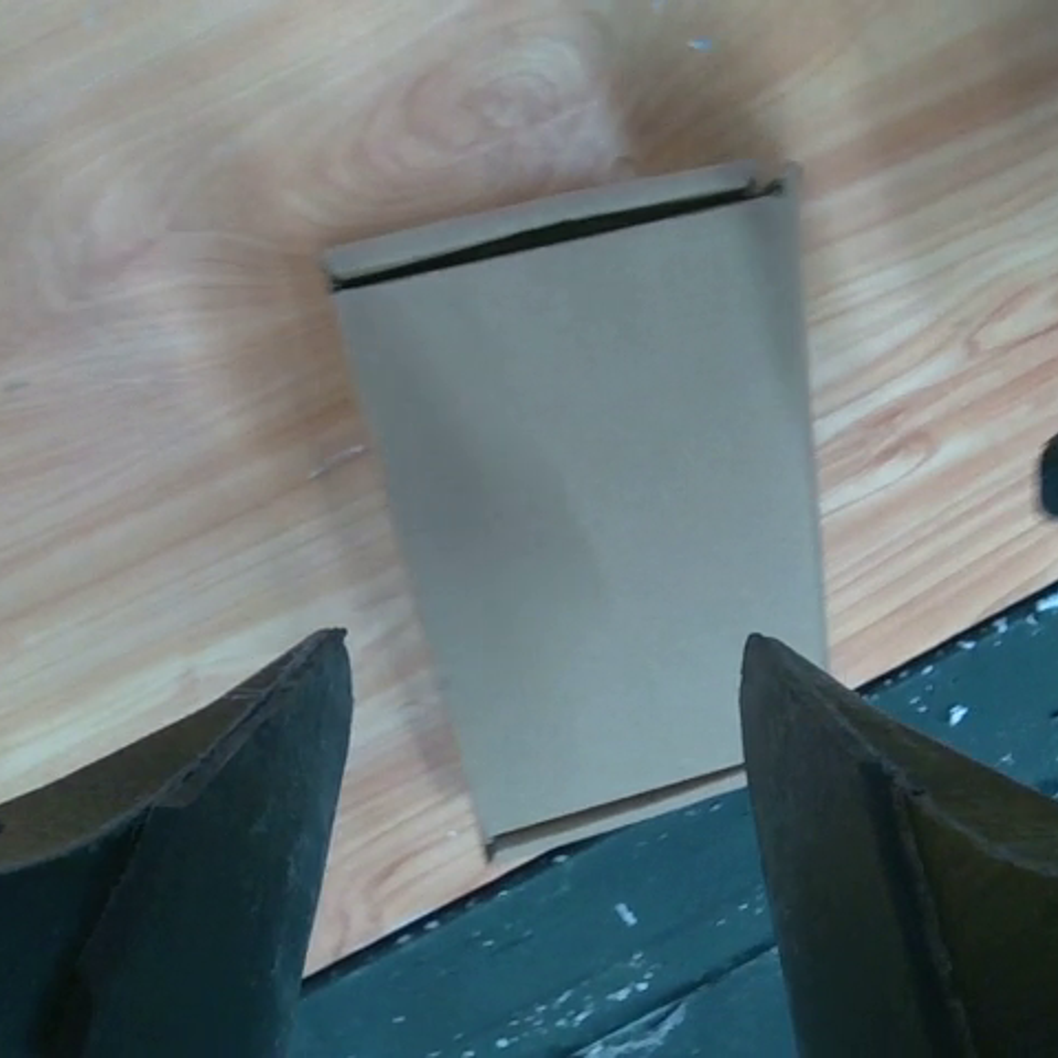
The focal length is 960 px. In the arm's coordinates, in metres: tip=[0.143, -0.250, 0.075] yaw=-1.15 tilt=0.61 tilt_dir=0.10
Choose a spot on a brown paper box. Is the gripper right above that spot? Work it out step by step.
Brown paper box: at (571, 329)
Going straight down, the gripper lands at: (500, 562)
Error right in the picture ≈ 0.013 m
Error up in the picture ≈ 0.044 m
Picture right, in the arm's axes = (cos(yaw), sin(yaw)) = (cos(-1.15), sin(-1.15)) = (0.408, -0.913)
Picture up, in the arm's axes = (-sin(yaw), cos(yaw)) = (0.913, 0.408)
Move = error right · picture right + error up · picture up = 0.013 · (0.408, -0.913) + 0.044 · (0.913, 0.408) = (0.045, 0.006) m
Target = tip + move = (0.143, -0.250) + (0.045, 0.006) = (0.188, -0.244) m
Length of the move = √(0.045² + 0.006²) = 0.045 m
Lined up (within 0.02 m)? 0.045 ≥ 0.02, so no
